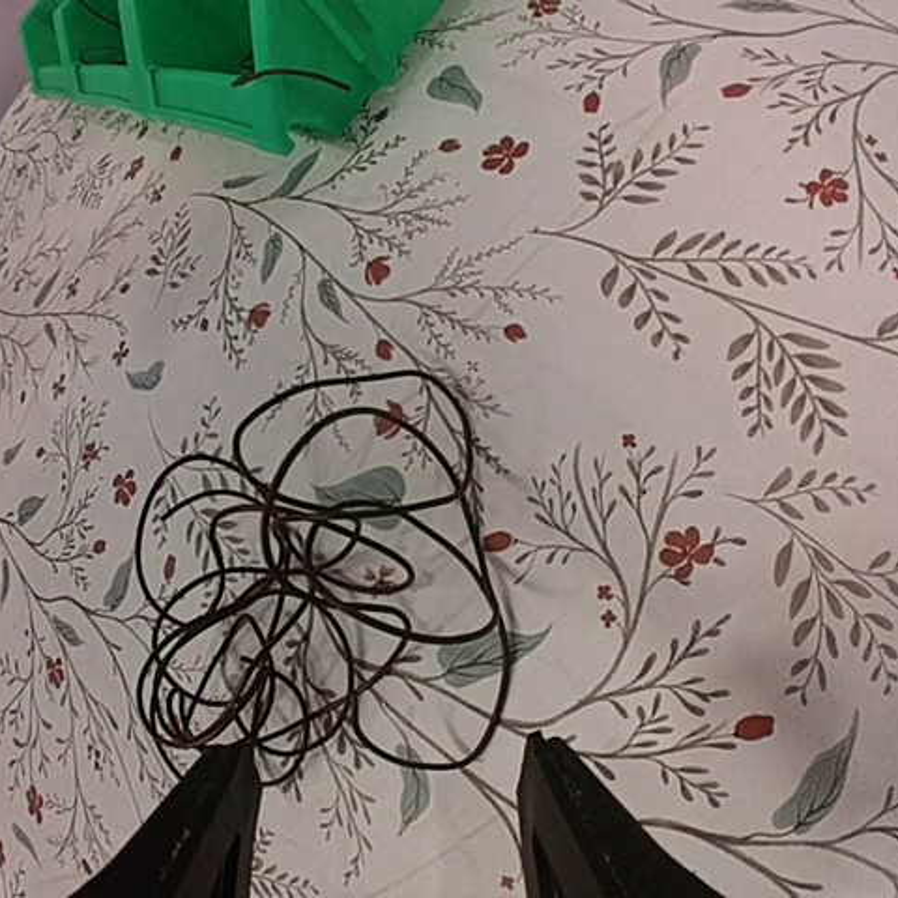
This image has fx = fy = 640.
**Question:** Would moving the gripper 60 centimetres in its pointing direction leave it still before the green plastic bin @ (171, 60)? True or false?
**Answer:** false

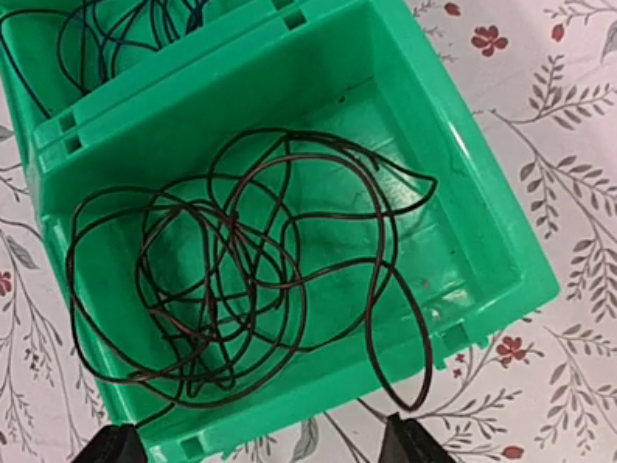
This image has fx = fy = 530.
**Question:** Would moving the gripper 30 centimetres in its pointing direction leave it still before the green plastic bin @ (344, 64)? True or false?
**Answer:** false

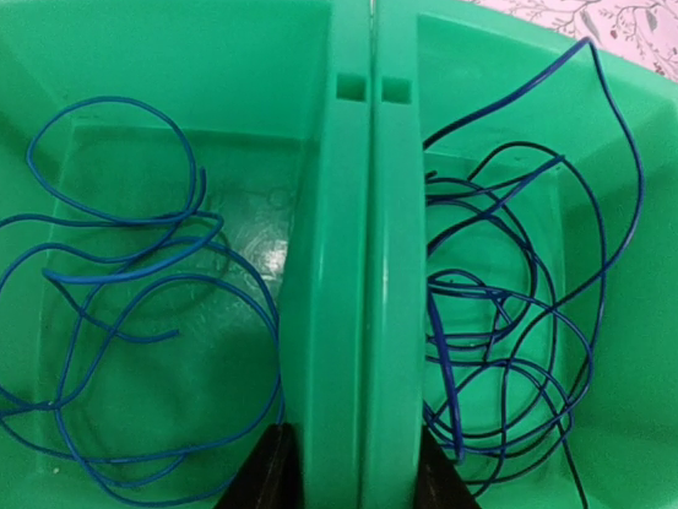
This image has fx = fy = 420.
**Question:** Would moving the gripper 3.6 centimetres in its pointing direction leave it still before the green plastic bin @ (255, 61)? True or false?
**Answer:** true

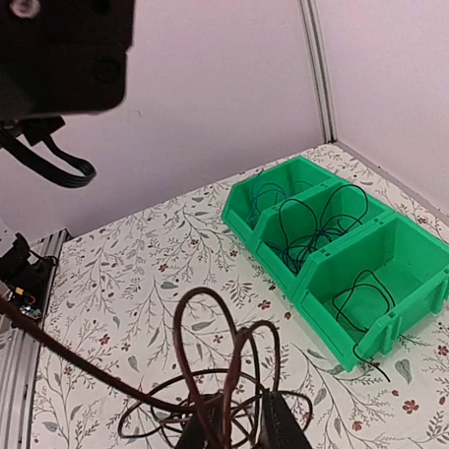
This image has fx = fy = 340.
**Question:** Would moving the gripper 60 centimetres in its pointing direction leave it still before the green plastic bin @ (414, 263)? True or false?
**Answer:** false

